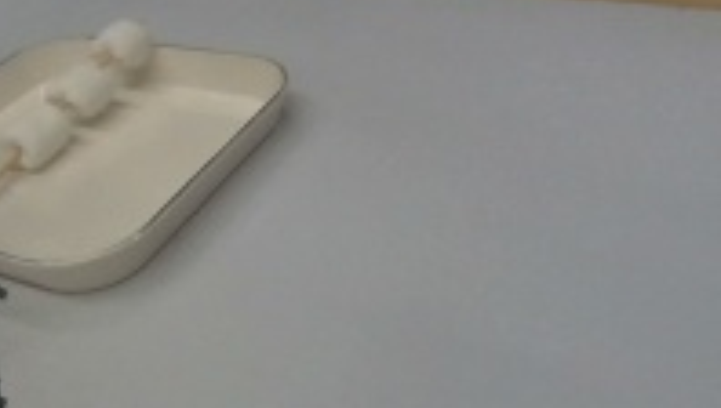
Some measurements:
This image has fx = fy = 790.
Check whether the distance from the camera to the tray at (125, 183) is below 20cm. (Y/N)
N
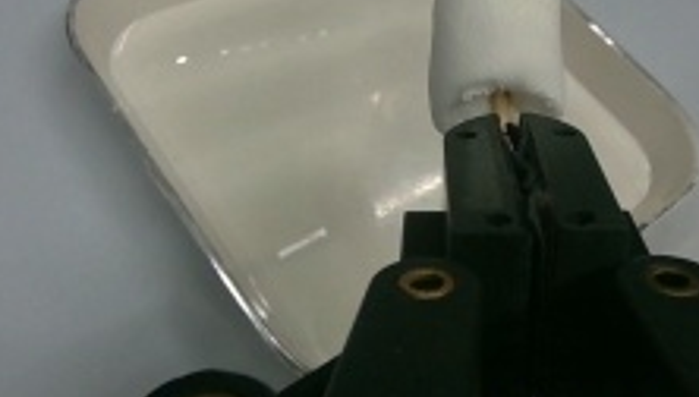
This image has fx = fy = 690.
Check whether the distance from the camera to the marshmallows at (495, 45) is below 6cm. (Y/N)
N
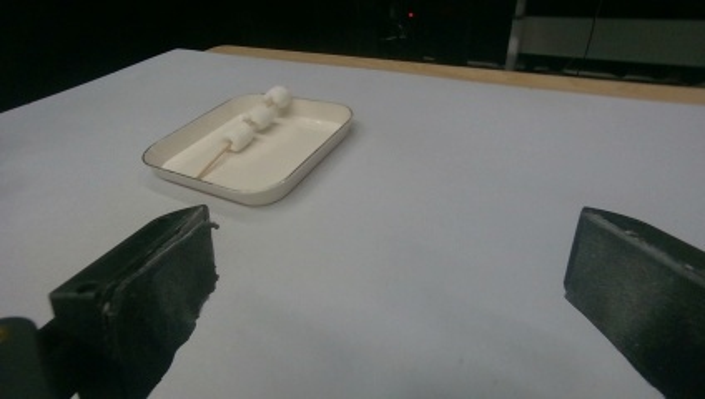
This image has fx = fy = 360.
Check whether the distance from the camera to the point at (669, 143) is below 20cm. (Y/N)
N
